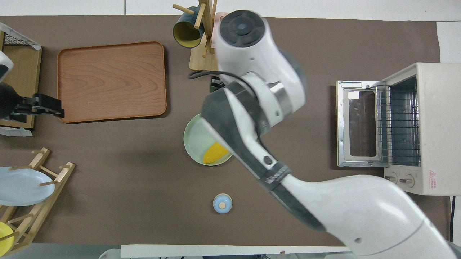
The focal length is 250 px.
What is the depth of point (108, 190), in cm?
82.2
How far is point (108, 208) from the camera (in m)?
0.818
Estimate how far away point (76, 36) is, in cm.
88.2
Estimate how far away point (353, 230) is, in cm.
31.8
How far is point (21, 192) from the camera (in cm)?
71.6
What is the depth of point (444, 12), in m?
0.890
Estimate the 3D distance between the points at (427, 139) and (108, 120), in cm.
96.7
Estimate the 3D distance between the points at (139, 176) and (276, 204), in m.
0.478
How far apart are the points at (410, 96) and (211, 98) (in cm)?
77.9
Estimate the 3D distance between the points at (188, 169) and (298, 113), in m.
0.428
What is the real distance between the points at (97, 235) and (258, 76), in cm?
77.9
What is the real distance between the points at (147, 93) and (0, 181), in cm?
49.6
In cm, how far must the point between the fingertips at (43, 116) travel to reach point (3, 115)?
12.7
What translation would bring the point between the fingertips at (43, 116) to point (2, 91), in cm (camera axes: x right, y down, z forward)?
3.4, -3.6, -14.1
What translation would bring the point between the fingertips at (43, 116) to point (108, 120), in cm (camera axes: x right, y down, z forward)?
1.6, 0.0, 27.2
